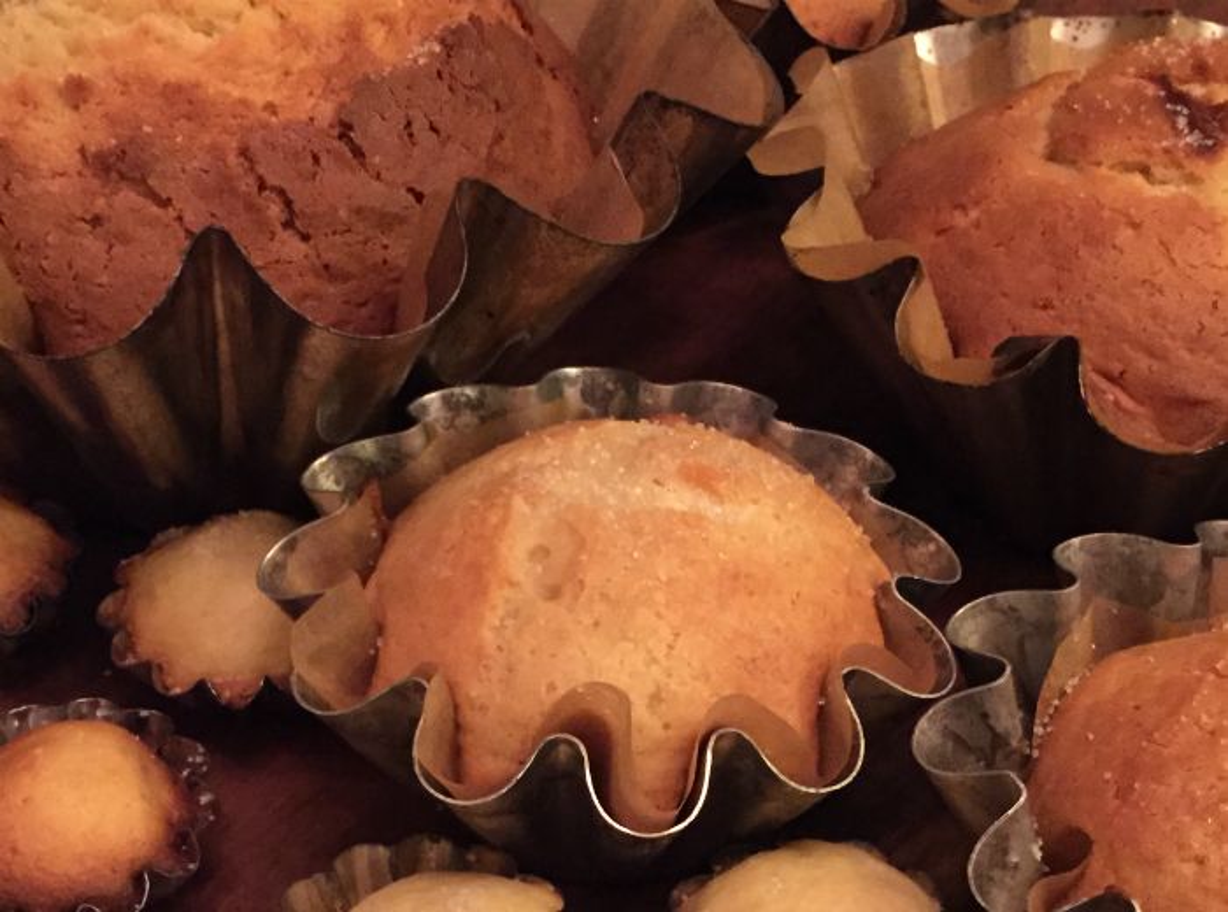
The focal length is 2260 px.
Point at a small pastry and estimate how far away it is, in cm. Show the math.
Location: (623, 595)
Opposite edges: (371, 602), (886, 584)
Span in pixels = √((886 - 371)² + (602 - 584)²) = 515 px
Real span ≈ 7.8 cm
Depth = focal length · real span / span in pixels = 2260 · 7.8 / 515 = 34.2 cm
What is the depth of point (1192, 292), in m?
0.379
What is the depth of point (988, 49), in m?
0.445
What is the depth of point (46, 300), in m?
0.361
